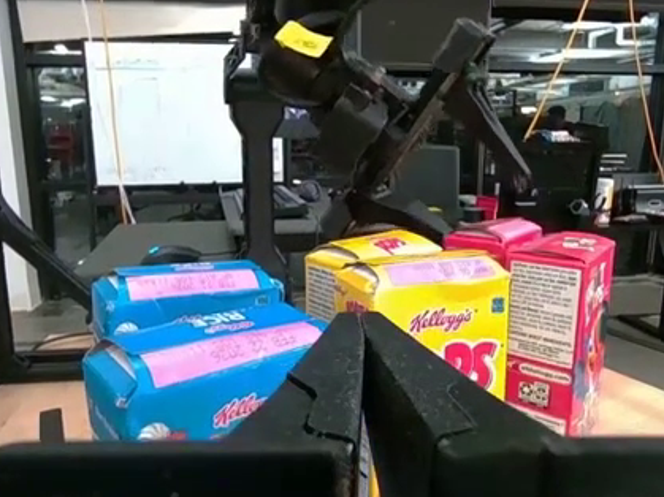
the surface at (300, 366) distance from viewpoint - 8 centimeters.
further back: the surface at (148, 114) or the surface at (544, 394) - The surface at (148, 114).
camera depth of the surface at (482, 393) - 7 centimeters.
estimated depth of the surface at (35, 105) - 362 centimeters.
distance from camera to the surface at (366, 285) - 22 centimeters.
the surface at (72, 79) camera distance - 361 centimeters.
